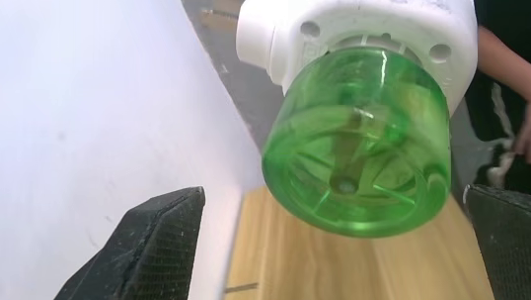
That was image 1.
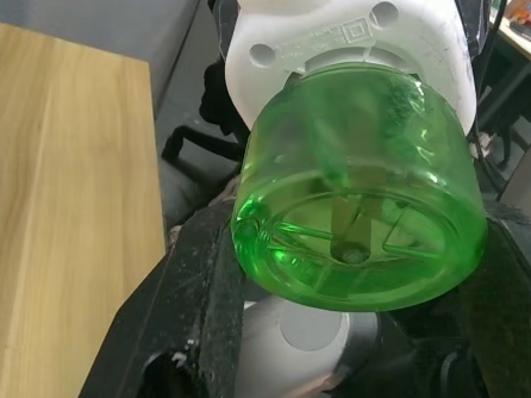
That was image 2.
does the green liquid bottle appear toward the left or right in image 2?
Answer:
right
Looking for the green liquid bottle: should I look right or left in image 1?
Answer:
right
